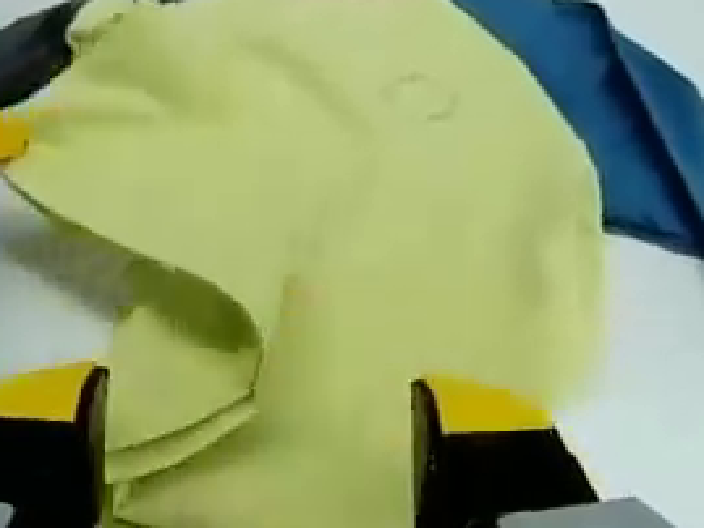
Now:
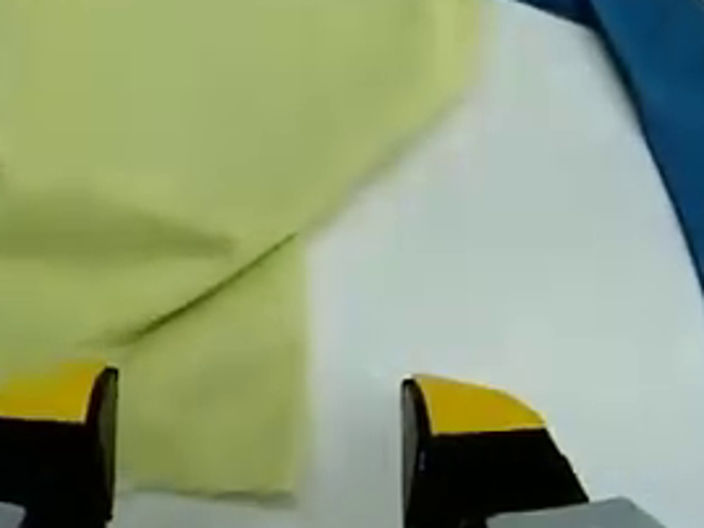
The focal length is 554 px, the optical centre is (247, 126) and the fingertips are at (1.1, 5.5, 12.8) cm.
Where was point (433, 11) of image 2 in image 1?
[548, 266]
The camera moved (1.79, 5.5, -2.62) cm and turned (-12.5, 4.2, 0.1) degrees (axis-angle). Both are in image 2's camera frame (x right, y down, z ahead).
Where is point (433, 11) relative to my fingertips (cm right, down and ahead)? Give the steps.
Match in image 1: (548, 266)
Lens distortion: too large to triangulate
Depth by eye ≈ 20.1 cm
Right of the camera ≈ 7.1 cm
Down from the camera ≈ -4.4 cm
From the fingertips = (right, down, depth) - fingertips = (7.1, -4.4, 20.1) - (1.1, 5.5, 12.8) = (6.0, -9.9, 7.3) cm
Between the fingers? no
